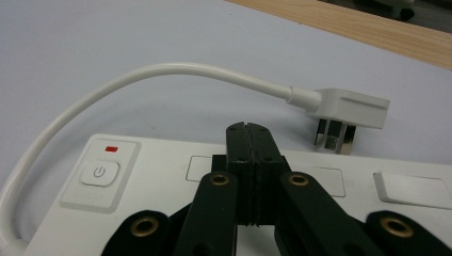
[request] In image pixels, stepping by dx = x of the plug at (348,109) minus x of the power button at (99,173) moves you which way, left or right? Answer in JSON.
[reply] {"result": "right"}
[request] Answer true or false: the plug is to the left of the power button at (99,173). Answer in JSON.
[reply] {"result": "false"}
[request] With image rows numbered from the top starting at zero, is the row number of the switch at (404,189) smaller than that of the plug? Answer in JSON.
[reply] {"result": "no"}
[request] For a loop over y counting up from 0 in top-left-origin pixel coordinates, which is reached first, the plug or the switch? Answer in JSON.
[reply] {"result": "the plug"}
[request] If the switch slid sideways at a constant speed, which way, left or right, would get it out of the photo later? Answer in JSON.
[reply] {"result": "left"}
